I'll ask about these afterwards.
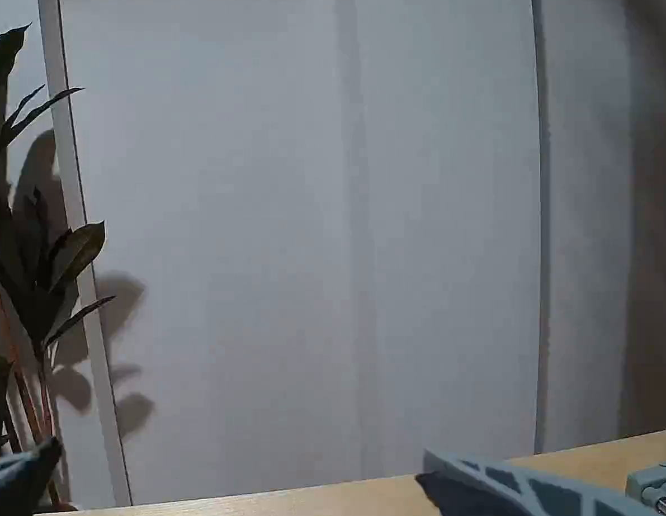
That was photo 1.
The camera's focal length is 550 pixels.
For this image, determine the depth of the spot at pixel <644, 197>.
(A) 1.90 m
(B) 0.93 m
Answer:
(A)
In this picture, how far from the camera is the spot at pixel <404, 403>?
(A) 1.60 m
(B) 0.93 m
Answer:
(A)
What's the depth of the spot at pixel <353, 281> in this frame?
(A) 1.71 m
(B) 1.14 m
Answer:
(A)
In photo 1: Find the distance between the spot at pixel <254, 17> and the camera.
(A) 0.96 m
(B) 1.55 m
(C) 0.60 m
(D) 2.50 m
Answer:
(B)
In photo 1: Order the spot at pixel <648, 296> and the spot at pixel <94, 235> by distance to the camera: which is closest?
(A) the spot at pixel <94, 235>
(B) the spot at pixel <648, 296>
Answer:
(A)
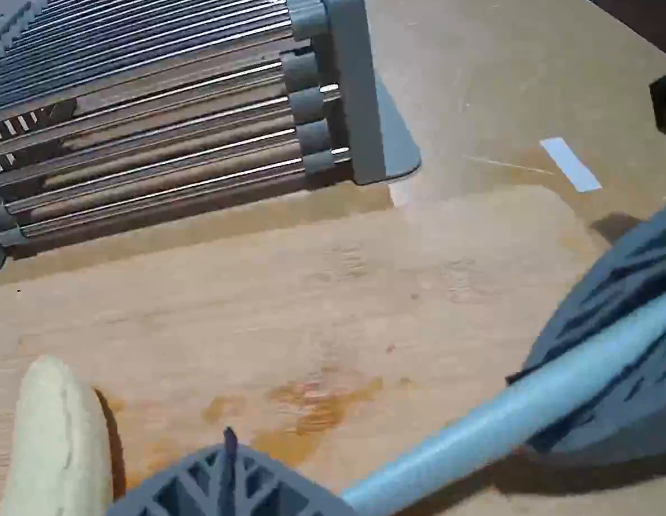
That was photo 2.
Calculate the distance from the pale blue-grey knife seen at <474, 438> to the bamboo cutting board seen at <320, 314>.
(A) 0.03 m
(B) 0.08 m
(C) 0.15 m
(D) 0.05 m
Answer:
(B)
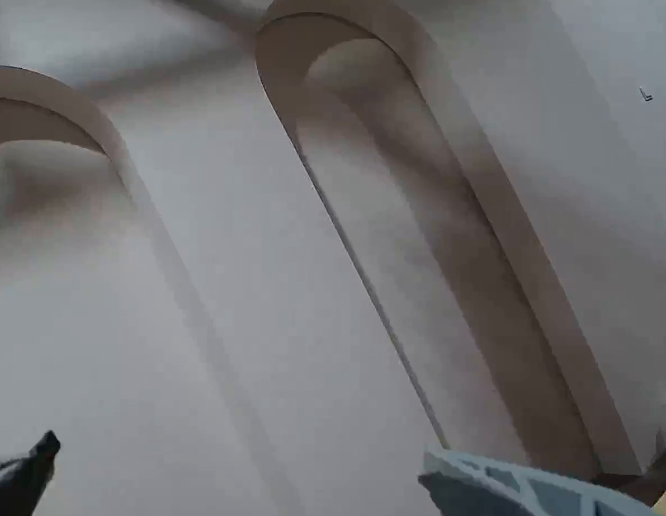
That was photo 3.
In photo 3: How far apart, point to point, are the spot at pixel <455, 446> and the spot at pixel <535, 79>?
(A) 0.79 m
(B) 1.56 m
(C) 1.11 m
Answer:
(B)
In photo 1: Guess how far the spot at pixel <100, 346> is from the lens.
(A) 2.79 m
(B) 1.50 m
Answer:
(B)
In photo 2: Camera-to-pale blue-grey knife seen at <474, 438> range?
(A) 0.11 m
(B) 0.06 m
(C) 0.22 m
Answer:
(A)
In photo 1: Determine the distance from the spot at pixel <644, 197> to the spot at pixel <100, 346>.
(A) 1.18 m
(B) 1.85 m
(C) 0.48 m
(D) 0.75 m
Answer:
(B)
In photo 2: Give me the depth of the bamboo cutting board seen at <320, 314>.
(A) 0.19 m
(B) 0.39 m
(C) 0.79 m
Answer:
(A)
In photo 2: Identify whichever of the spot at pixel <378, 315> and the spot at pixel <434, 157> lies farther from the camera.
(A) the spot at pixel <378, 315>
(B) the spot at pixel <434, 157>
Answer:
(B)
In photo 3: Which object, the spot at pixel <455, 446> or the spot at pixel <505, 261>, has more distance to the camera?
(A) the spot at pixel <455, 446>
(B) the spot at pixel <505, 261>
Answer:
(B)
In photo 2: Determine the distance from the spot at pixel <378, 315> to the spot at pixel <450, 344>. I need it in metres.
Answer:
0.03 m
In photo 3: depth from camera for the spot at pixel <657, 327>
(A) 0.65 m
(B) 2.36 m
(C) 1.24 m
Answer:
(B)
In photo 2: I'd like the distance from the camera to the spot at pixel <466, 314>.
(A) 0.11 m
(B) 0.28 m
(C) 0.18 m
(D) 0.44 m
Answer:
(C)
